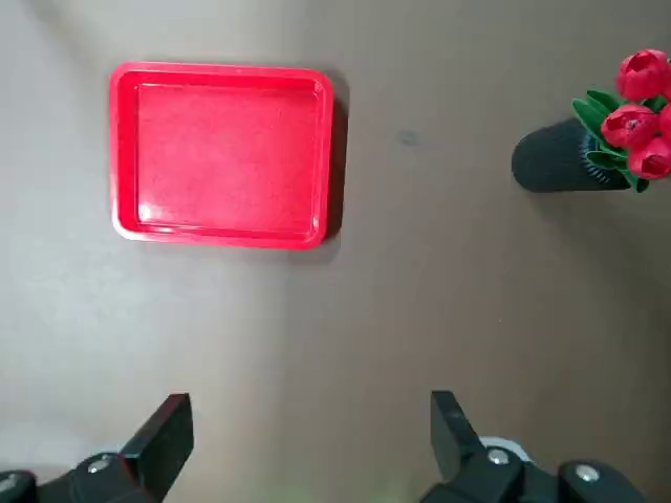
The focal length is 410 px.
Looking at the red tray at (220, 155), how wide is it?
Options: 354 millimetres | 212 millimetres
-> 354 millimetres
